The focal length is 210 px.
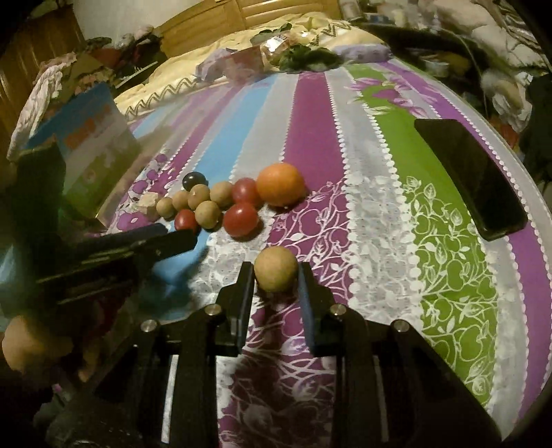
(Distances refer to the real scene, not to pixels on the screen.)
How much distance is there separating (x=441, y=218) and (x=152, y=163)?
14.63 inches

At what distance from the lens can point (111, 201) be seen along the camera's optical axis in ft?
0.80

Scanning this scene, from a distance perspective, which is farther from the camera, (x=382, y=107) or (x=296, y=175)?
(x=382, y=107)

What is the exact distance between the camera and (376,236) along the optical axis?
0.14 m

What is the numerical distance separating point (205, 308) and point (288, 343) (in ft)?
0.21

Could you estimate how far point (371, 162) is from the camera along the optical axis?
182mm

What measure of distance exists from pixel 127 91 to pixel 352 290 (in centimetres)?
150.9

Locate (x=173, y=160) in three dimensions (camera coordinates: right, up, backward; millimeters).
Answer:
(-162, 97, -312)

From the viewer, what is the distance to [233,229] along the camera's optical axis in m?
0.17

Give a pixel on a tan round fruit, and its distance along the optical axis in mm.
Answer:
(276, 269), 111 mm

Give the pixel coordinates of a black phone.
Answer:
(469,183)

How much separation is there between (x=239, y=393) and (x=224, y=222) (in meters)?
0.13

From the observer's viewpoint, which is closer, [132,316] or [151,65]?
[132,316]

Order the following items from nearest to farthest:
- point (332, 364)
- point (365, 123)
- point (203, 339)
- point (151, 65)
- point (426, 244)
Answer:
point (203, 339), point (332, 364), point (426, 244), point (365, 123), point (151, 65)

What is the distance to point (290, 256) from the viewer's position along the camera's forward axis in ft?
0.39

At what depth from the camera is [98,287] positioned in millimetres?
85

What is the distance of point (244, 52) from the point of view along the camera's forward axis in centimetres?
41.6

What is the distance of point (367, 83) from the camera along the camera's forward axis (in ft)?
0.96

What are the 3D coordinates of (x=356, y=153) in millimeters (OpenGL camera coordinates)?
(85, 66, -195)
